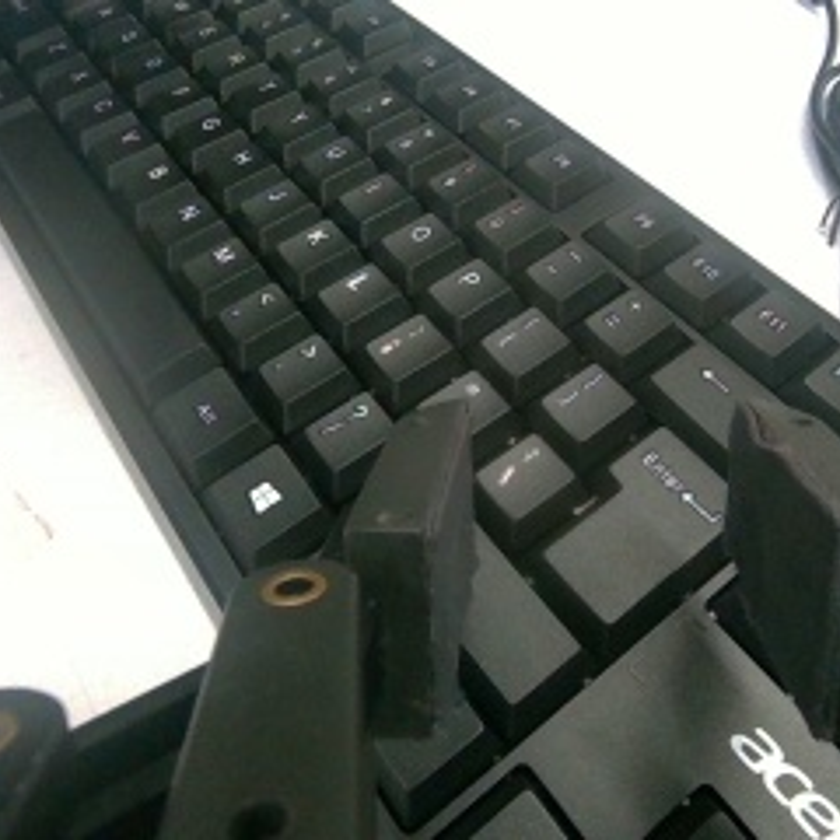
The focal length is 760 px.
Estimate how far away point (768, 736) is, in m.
0.113
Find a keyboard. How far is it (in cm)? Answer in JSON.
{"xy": [330, 243], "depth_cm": 16.9}
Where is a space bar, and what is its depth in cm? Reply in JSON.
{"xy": [145, 327], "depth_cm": 16.1}
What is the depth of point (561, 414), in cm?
14.1
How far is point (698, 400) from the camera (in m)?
0.142
